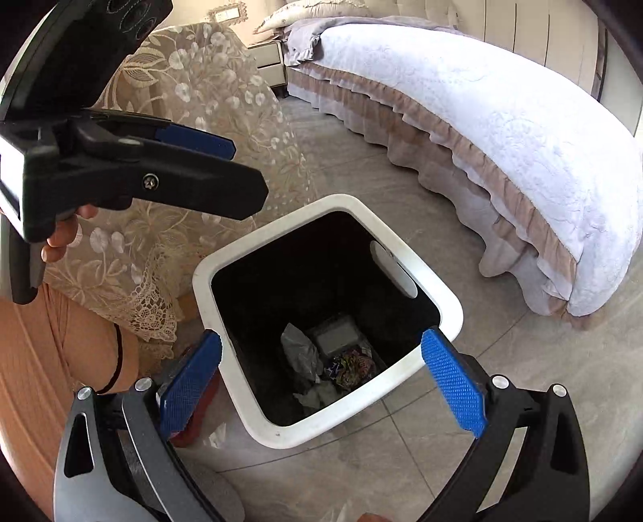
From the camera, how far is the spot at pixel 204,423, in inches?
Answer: 14.5 in
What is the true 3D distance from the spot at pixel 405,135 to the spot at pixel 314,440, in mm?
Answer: 771 mm
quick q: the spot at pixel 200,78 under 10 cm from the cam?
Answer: Nope
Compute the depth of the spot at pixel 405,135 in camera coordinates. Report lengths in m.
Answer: 0.616 m
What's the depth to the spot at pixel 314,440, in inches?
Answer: 13.6 in
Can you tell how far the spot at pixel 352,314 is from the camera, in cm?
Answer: 43.8 cm
